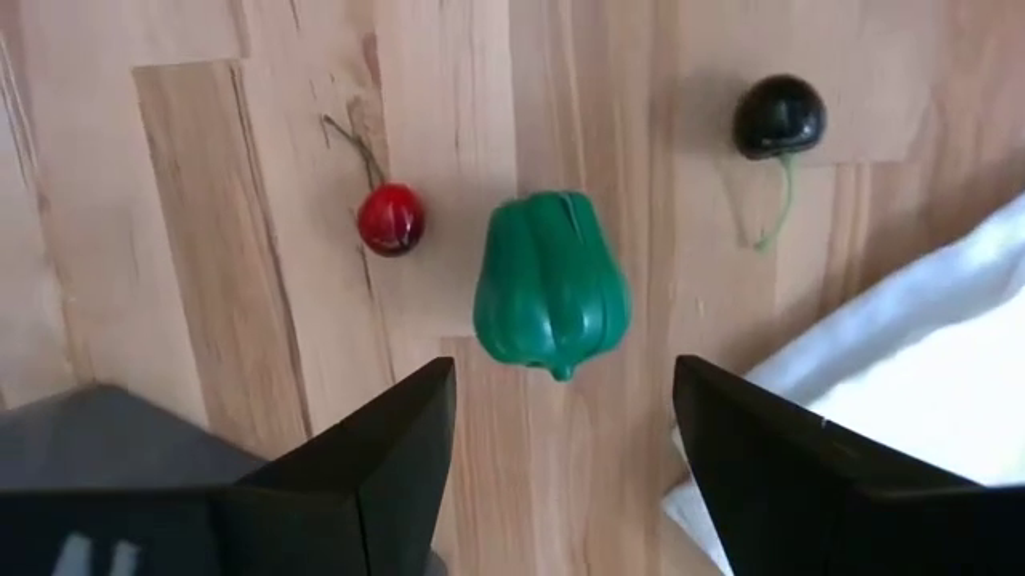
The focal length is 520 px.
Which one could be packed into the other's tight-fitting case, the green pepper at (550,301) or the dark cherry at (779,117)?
the dark cherry
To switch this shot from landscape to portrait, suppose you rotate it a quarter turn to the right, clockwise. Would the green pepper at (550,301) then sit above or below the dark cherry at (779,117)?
above
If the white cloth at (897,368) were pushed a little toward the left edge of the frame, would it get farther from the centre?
no
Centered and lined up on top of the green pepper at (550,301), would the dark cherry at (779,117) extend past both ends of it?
no
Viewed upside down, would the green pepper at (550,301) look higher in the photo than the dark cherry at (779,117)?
yes
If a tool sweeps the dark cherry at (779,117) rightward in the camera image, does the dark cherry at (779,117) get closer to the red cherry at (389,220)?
no
